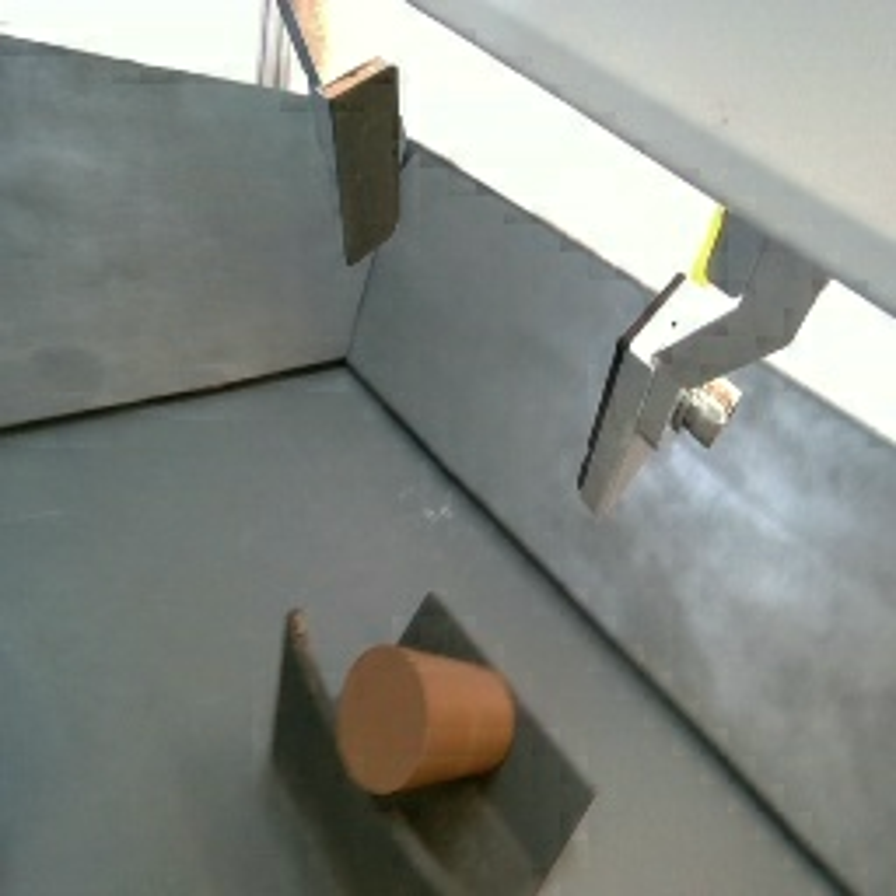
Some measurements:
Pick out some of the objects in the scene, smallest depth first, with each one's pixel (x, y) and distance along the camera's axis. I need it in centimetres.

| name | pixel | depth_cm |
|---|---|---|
| gray metal channel | [782, 113] | 5.9 |
| orange cylinder | [407, 719] | 20.2 |
| gray metal channel | [152, 561] | 33.1 |
| gray metal channel | [750, 579] | 37.0 |
| gray metal channel | [162, 232] | 43.9 |

